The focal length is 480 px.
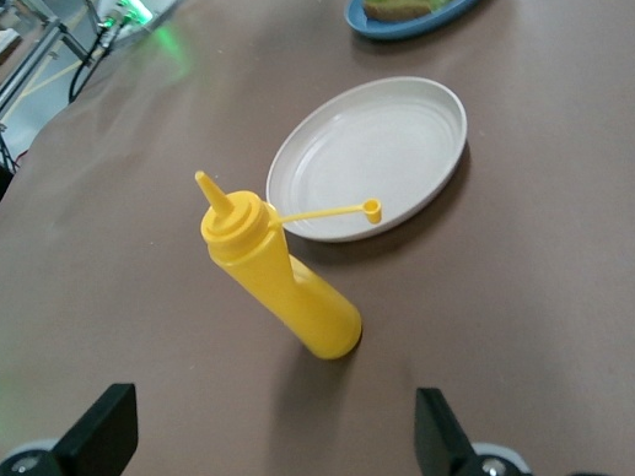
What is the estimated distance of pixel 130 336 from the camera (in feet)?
1.536

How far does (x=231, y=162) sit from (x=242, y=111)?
0.105 meters

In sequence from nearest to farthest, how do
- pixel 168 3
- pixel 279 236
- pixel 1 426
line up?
pixel 279 236, pixel 1 426, pixel 168 3

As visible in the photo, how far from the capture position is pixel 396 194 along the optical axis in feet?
1.334

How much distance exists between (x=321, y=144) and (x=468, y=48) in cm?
18.5

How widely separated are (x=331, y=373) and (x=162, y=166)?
430mm

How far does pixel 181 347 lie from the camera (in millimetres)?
427

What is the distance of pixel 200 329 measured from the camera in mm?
429

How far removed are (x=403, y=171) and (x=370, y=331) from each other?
152mm

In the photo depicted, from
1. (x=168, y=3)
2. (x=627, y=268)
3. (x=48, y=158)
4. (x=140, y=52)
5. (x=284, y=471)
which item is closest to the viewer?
(x=627, y=268)

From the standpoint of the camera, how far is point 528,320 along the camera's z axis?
11.79 inches

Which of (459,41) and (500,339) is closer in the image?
(500,339)

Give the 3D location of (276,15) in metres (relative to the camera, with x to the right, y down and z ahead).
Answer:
(-0.069, -0.377, 0.789)

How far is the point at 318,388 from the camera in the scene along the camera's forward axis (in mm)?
338

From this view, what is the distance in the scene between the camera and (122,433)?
140 millimetres

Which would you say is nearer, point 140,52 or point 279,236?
point 279,236

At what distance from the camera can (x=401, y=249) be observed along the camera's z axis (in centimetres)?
37.9

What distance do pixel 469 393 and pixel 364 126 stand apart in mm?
286

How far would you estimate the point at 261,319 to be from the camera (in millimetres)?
403

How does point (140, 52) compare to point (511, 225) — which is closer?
point (511, 225)

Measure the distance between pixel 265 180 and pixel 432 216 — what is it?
20.8cm

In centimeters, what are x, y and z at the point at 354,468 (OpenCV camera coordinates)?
(2.2, 14.0, 29.3)

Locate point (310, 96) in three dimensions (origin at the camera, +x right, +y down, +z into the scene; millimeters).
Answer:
(-9, -175, 582)
